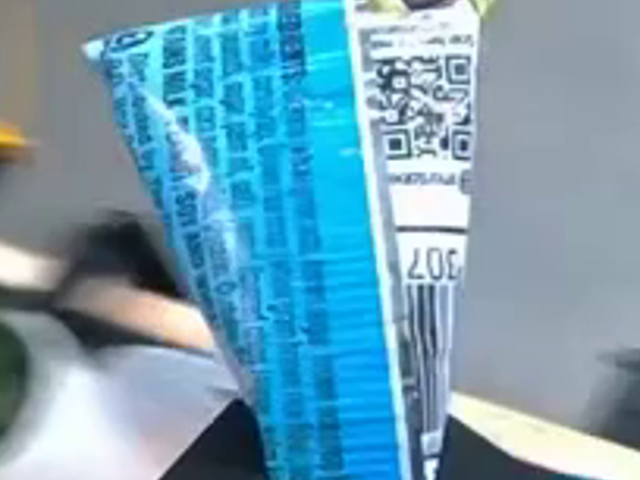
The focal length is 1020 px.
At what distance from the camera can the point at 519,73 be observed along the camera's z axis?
1.682 m

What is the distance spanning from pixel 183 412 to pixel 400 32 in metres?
0.320

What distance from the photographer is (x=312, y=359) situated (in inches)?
3.33

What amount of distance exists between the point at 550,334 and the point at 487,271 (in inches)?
5.28

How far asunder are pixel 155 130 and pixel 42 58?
195.9cm

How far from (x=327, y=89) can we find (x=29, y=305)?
0.378m

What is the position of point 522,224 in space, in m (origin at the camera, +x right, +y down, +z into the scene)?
(0.289, -0.022, 1.508)

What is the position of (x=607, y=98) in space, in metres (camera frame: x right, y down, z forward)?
(0.437, -0.216, 1.615)

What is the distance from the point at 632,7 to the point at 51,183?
101.5cm

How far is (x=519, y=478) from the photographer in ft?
0.277

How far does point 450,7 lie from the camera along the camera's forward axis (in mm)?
94

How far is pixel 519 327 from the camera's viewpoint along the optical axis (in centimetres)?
140.6

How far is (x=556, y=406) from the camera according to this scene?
52.19 inches

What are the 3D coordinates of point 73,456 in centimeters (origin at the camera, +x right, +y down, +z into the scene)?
(-9.4, 8.2, 37.8)

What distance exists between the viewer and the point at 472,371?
1379 mm

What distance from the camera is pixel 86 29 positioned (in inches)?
77.55

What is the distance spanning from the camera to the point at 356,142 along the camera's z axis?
86 millimetres
